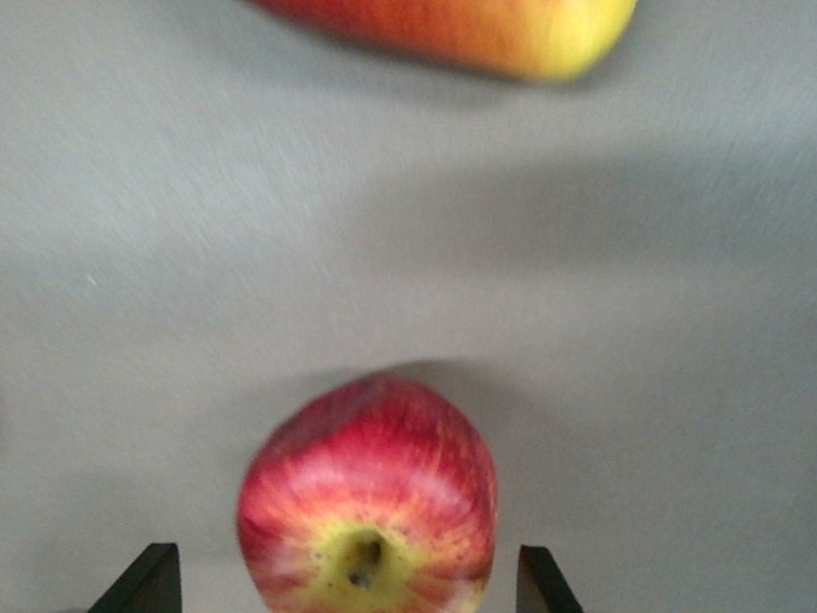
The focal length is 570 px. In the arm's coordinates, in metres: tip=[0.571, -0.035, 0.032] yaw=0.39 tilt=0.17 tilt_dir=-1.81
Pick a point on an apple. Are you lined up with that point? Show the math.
Apple: pixel (368, 498)
Going straight down, the gripper lands at: (348, 577)
Error right in the picture ≈ 0.010 m
Error up in the picture ≈ 0.037 m
Picture right, in the arm's axes = (cos(yaw), sin(yaw)) = (cos(0.39), sin(0.39)) = (0.925, 0.380)
Picture up, in the arm's axes = (-sin(yaw), cos(yaw)) = (-0.380, 0.925)
Move = error right * picture right + error up * picture up = 0.010 * (0.925, 0.380) + 0.037 * (-0.380, 0.925) = (-0.005, 0.038) m
New position = tip + move = (0.571, -0.035) + (-0.005, 0.038) = (0.566, 0.003) m
Length of the move = sqrt((-0.005)^2 + 0.038^2) = 0.038 m
Lined up (within 0.02 m)? 0.038 >= 0.02, so no
